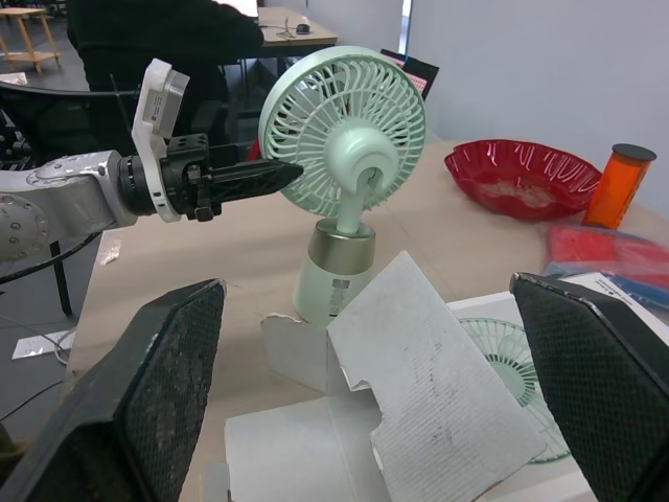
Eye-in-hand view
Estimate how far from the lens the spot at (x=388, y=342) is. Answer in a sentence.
That's 24.9 cm.

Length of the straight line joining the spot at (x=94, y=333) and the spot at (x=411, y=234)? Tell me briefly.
approx 36.9 cm

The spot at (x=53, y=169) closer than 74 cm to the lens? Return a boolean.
true

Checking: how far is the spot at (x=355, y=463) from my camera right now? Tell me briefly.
Maybe 29.6 cm.

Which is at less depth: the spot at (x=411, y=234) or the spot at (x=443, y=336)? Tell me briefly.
The spot at (x=443, y=336), by the look of it.

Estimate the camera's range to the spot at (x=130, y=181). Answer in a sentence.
It's about 30.6 cm away.

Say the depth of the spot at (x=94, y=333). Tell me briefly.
Roughly 38.6 cm.

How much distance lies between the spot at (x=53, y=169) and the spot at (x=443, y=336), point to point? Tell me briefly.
About 29.6 cm, straight-line.

